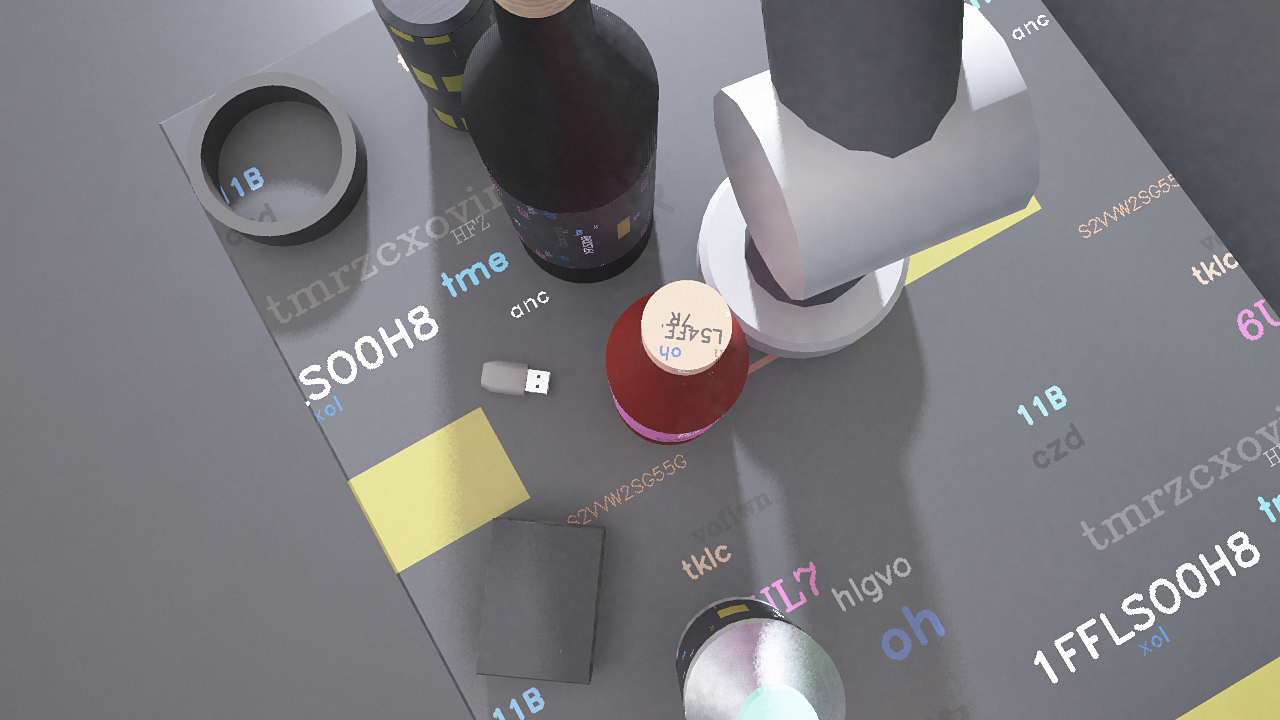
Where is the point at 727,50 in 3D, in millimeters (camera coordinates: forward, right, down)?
(607, 50, -175)

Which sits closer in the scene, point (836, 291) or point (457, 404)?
point (836, 291)

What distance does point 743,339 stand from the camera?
0.443 m

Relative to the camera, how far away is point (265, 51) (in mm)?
1409

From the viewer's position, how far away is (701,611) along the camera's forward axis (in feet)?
1.850

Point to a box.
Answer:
(541, 600)

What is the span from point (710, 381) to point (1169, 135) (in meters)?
0.181

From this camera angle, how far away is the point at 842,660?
56.6 centimetres

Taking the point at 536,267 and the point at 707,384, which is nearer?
the point at 707,384

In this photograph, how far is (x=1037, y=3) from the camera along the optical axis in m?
0.610

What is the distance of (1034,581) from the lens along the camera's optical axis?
0.571m

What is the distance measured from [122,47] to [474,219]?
105.9cm

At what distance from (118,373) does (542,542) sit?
1.023m

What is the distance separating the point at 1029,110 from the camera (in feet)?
1.202

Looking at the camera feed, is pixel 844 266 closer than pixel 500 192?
Yes

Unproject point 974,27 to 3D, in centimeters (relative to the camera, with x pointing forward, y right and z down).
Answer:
(37.2, 11.6, -11.5)

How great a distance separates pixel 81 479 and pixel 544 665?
3.406 ft

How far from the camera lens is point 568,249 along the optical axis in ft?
1.665
